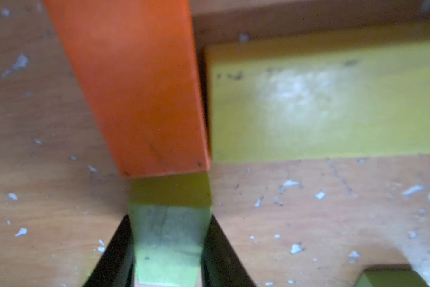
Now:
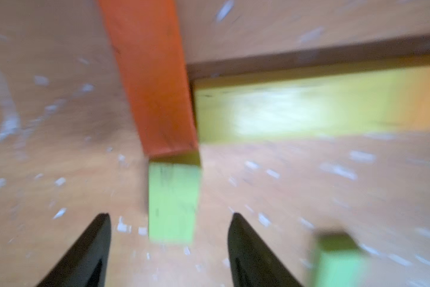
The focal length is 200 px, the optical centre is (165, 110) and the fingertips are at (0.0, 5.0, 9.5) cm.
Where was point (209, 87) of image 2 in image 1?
[236, 60]
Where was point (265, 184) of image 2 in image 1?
[306, 208]
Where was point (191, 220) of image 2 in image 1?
[195, 271]
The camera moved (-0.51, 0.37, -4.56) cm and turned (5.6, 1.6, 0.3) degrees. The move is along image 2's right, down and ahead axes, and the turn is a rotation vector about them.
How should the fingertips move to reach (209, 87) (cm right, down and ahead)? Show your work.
Same point in image 1: (236, 60)
Lens distortion: small
Corrected for the turn = (236, 60) rotated by (-5.6, -1.6, -0.3) degrees = (228, 80)
Parallax in x = 228 - 209 = 19 px
Pixels from centre = 228 - 165 = 63 px
Depth = (focal length * move right - pixels from centre * move ahead) / parallax = (200 * (-0.51) - 63 * (-4.56)) / 19 = (-102 - (-287.28)) / 19 = 185.28 / 19 = 9.8 cm
Right of the camera = (x - centre x) * depth / focal length = (209 - 165) * 9.8 / 200 = 2.2 cm
Down from the camera = (y - centre y) * depth / focal length = (87 - 110) * 9.8 / 200 = -1.1 cm
Offset = (right, down, depth) - fingertips = (2.2, -1.1, 9.8) - (0.0, 5.0, 9.5) = (2.2, -6.1, 0.3) cm
Between the fingers? no
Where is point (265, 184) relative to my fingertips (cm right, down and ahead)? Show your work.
Same point in image 1: (306, 208)
Lens distortion: small
Corrected for the turn = (306, 208) rotated by (-5.6, -1.6, -0.3) degrees = (306, 231)
Parallax in y = 231 - 184 = 47 px
Pixels from centre = 231 - 110 = 121 px
Depth = (focal length * move down - pixels from centre * move ahead) / parallax = (200 * 0.37 - 121 * (-4.56)) / 47 = (74 - (-551.76)) / 47 = 625.76 / 47 = 13.3 cm
Right of the camera ~ 6.6 cm
Down from the camera ~ 4.6 cm
Offset = (right, down, depth) - fingertips = (6.6, 4.6, 13.3) - (0.0, 5.0, 9.5) = (6.6, -0.4, 3.8) cm
Between the fingers? no
